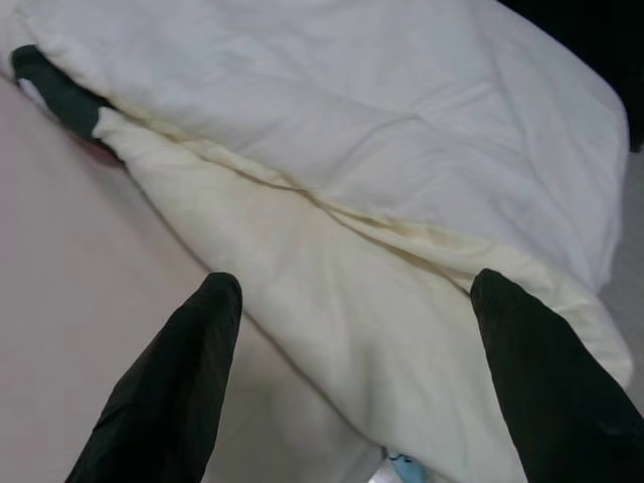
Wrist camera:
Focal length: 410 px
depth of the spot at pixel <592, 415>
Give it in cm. about 6.2 cm
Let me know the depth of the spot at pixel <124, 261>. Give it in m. about 0.332 m
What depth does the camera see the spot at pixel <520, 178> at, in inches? about 12.7 in
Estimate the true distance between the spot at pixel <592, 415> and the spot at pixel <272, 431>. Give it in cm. about 25.3 cm
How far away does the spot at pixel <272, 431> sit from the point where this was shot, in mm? about 280 mm
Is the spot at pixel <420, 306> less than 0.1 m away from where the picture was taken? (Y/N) N
